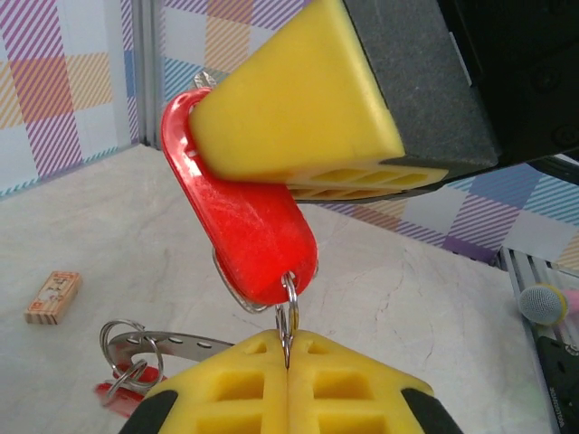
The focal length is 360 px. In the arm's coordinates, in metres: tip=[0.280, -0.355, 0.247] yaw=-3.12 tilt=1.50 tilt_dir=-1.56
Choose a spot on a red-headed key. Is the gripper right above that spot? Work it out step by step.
Red-headed key: pixel (254, 223)
Going straight down, the gripper lands at: (287, 352)
Offset right in the image: about -0.013 m
Offset up in the image: about -0.001 m
Image right, in the arm's axes = (cos(yaw), sin(yaw)) = (cos(-3.12), sin(-3.12)) = (-1.000, -0.022)
Image up, in the arm's axes = (-sin(yaw), cos(yaw)) = (0.022, -1.000)
Move = offset right * image right + offset up * image up = -0.013 * (-1.000, -0.022) + (-0.001) * (0.022, -1.000) = (0.013, 0.001) m
Target = tip + move = (0.280, -0.355) + (0.013, 0.001) = (0.293, -0.354) m
Distance to move = sqrt(0.013^2 + 0.001^2) = 0.013 m
Lined up (within 0.02 m)? 0.013 < 0.02, so yes
